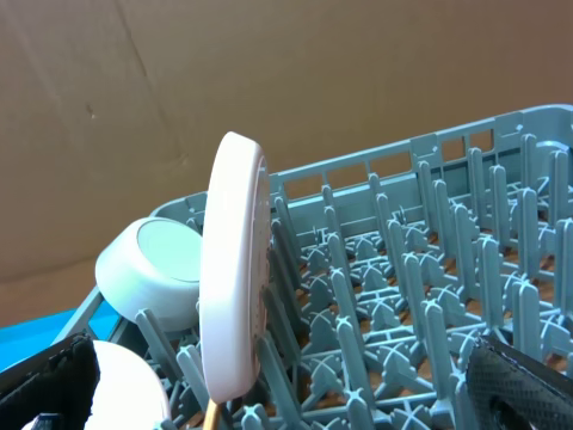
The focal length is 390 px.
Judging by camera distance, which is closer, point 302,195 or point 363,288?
point 363,288

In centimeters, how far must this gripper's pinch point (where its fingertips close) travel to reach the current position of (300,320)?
27.6

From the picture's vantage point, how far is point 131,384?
9.06 inches

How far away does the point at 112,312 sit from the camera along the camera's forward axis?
490 mm

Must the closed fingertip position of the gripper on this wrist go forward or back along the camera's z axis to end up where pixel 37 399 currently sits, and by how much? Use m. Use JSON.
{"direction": "back", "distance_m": 0.022}

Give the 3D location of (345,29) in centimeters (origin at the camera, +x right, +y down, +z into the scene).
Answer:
(8.0, -25.3, 52.5)

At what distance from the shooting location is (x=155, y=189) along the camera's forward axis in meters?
0.626

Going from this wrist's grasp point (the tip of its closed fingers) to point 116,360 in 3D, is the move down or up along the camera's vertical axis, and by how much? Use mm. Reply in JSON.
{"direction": "down", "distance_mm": 54}

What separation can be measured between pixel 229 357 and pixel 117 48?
49.9cm

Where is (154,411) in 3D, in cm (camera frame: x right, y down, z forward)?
(-7.9, 11.7, 22.9)

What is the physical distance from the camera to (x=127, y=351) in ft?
0.791

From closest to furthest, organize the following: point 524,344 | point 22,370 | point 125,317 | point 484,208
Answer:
point 22,370
point 524,344
point 125,317
point 484,208

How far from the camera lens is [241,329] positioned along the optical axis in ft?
0.649

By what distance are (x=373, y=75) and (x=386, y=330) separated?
0.378 metres

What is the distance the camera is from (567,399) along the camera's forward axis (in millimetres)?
64

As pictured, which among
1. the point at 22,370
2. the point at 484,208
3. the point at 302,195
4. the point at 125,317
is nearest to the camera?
the point at 22,370

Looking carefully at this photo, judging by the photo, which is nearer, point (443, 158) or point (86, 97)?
point (443, 158)

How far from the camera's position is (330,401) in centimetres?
28.6

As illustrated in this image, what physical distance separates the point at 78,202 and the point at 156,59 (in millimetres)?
274

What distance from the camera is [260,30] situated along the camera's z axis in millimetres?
525

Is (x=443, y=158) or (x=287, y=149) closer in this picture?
(x=443, y=158)

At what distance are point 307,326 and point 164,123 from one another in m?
0.385

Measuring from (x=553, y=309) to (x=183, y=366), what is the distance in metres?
0.269

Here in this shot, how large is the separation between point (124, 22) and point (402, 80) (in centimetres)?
39.4

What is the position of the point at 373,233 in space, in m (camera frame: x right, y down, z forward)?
(0.101, 0.022, 0.456)

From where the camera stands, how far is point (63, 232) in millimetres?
660

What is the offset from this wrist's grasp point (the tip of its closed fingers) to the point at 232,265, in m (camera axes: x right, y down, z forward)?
(-0.027, -0.008, 0.106)
